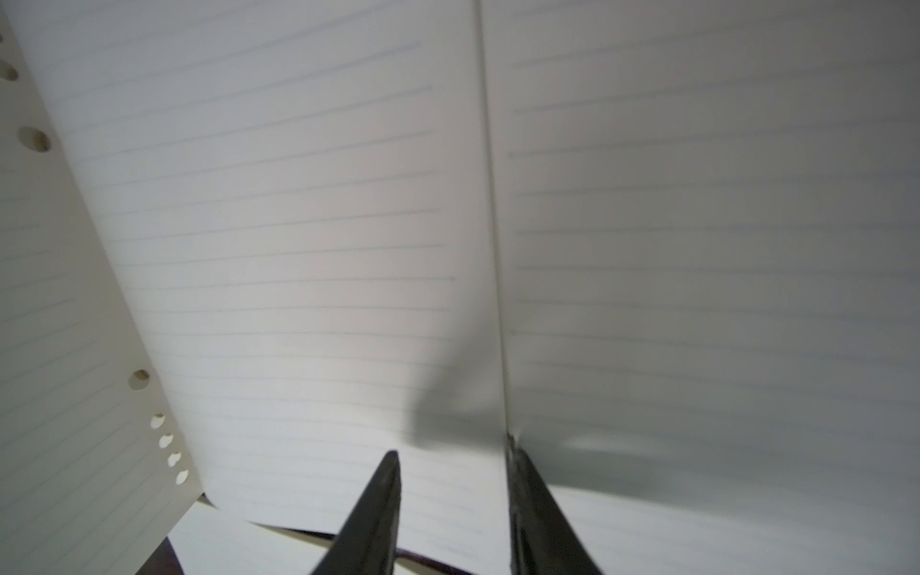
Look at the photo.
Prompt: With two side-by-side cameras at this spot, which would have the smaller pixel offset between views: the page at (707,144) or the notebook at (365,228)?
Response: The notebook

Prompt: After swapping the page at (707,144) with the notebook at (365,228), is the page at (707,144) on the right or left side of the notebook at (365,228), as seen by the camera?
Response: Left

